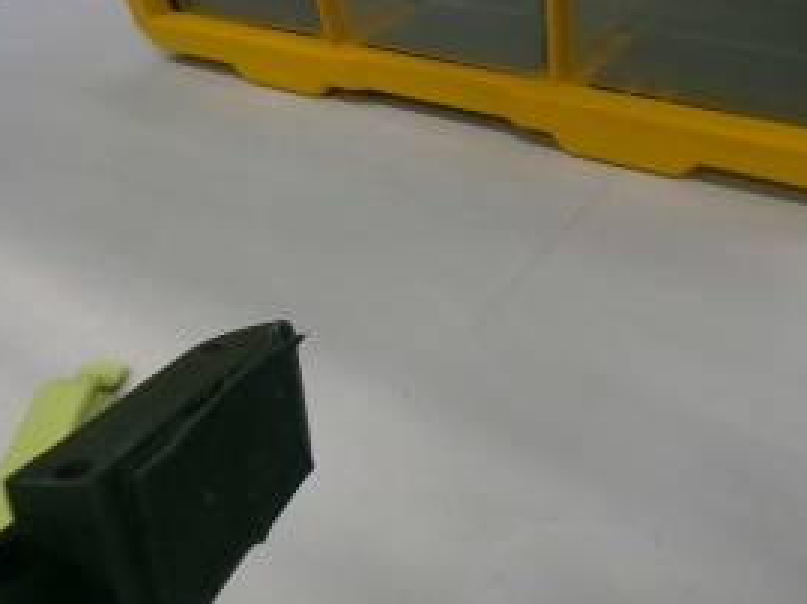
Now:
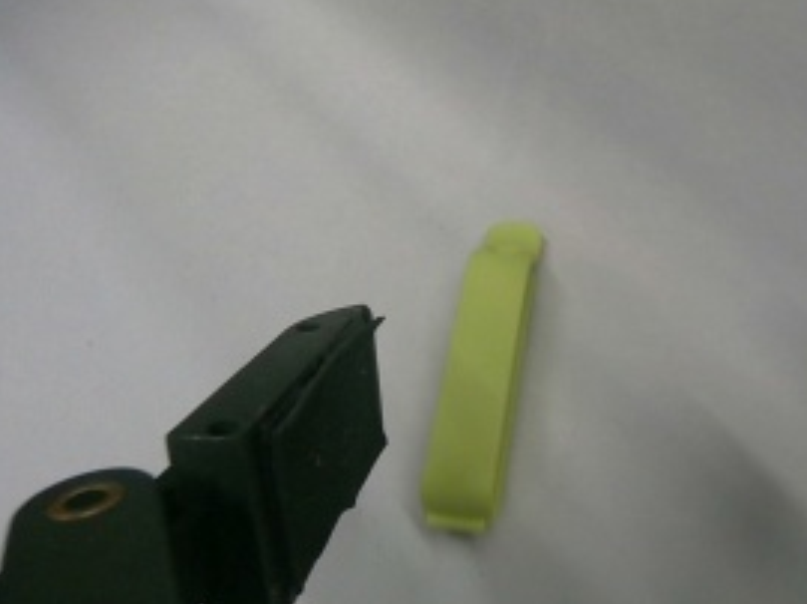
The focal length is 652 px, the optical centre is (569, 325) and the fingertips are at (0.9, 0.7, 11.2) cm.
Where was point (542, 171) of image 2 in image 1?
[138, 325]
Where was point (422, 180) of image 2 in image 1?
[34, 348]
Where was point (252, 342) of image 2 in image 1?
out of view
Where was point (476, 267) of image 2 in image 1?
[45, 394]
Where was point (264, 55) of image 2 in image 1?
out of view
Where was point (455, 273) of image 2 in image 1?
[30, 403]
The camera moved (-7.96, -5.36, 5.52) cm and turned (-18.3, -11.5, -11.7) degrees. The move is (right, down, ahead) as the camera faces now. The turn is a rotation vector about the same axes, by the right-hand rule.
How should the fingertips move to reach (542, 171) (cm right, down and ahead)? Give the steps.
In image 1: (138, 325)
Lens distortion: small
With the camera's turn undone = (138, 325) rotated by (18.3, 11.5, 11.7) degrees = (313, 48)
Parallax in x = 313 - 542 = -229 px
Pixels from centre = 313 - 569 = -256 px
Depth = (focal length · move right - pixels from centre · move ahead) / parallax = (652 · (-7.96) - (-256) · 5.52) / (-229) = (-5189.92 - (-1413.12)) / (-229) = -3776.8 / (-229) = 16.5 cm
Right of the camera = (x - centre x) · depth / focal length = (542 - 569) · 16.5 / 652 = -0.7 cm
Down from the camera = (y - centre y) · depth / focal length = (171 - 325) · 16.5 / 652 = -3.9 cm
Offset = (right, down, depth) - fingertips = (-0.7, -3.9, 16.5) - (0.9, 0.7, 11.2) = (-1.6, -4.6, 5.3) cm
Between the fingers? no
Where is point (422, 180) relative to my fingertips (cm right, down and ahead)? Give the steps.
In image 1: (34, 348)
Lens distortion: small
With the camera's turn undone = (34, 348) rotated by (18.3, 11.5, 11.7) degrees = (225, 55)
Parallax in x = 225 - 422 = -197 px
Pixels from centre = 225 - 569 = -344 px
Depth = (focal length · move right - pixels from centre · move ahead) / parallax = (652 · (-7.96) - (-344) · 5.52) / (-197) = (-5189.92 - (-1898.88)) / (-197) = -3291.04 / (-197) = 16.7 cm
Right of the camera = (x - centre x) · depth / focal length = (422 - 569) · 16.7 / 652 = -3.8 cm
Down from the camera = (y - centre y) · depth / focal length = (180 - 325) · 16.7 / 652 = -3.7 cm
Offset = (right, down, depth) - fingertips = (-3.8, -3.7, 16.7) - (0.9, 0.7, 11.2) = (-4.7, -4.4, 5.5) cm
Between the fingers? no
